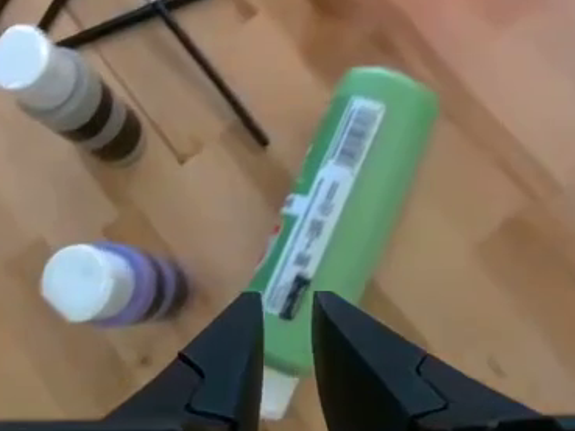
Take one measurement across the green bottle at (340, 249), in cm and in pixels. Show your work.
Actual size ≈ 4.6 cm
Edge pixels: (281, 223), (375, 264)
Apparent size = sqrt((375 - 281)^2 + (264 - 223)^2) = 103 px
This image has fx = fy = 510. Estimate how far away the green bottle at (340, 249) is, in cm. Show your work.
Depth = focal length * actual size / apparent size = 510 * 4.6 / 103 = 22.8 cm
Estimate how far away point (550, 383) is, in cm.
23.7
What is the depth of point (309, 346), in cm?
21.0
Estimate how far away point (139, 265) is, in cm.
20.2
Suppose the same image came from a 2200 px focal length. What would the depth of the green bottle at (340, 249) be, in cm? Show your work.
Depth = focal length * actual size / apparent size = 2200 * 4.6 / 103 = 98.3 cm
